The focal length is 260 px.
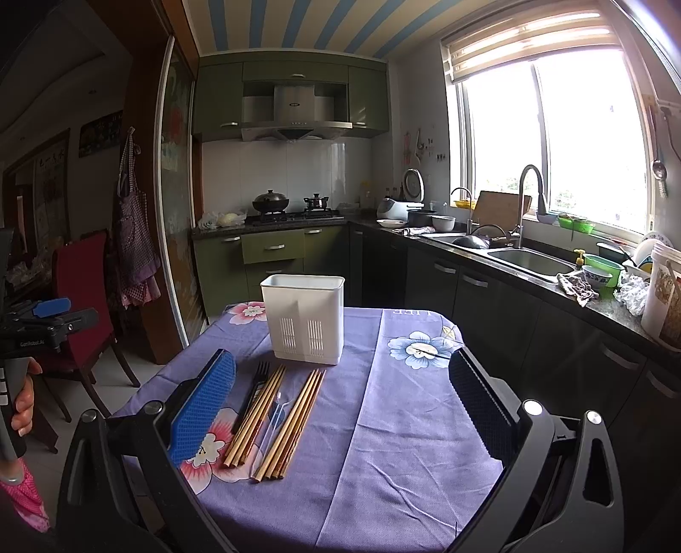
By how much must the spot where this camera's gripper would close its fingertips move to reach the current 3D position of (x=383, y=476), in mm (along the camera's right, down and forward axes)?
(55, 207, 127)

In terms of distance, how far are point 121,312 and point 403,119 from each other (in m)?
3.157

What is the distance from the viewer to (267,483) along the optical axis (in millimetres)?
244

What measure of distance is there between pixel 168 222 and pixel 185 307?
58.6cm

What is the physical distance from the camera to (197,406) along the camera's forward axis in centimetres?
8.0

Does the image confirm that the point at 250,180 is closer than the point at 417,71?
No

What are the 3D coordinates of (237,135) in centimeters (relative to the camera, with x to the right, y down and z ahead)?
(-92.8, -134.1, 202.5)

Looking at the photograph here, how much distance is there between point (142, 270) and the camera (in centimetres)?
119.8

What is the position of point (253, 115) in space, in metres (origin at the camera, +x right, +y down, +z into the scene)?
(-0.822, -1.596, 2.080)

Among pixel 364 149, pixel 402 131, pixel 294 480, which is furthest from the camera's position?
pixel 364 149

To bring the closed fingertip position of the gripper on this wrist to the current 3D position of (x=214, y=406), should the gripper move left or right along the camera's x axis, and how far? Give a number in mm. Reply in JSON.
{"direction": "left", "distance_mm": 53}

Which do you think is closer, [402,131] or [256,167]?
[402,131]

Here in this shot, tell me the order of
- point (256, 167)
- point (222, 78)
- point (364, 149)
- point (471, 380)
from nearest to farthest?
1. point (471, 380)
2. point (222, 78)
3. point (256, 167)
4. point (364, 149)

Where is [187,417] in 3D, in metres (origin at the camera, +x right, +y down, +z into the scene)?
(-0.053, 0.048, 0.072)

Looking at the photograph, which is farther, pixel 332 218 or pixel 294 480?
pixel 332 218

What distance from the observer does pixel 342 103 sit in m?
2.089

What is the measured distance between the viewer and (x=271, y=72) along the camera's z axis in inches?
66.73

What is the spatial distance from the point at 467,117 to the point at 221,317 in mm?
2028

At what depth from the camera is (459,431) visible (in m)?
0.309

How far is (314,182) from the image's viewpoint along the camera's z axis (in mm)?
2520

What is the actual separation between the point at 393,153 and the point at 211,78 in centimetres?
181.8

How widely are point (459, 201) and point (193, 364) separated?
5.953 ft

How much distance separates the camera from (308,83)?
187.3cm

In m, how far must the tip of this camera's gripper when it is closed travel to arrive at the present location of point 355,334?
0.478

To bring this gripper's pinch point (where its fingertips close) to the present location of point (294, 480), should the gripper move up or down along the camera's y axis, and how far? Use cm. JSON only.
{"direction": "down", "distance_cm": 21.1}

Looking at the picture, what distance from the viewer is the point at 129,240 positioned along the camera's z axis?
1.101 meters

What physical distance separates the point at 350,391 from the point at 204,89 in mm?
2451
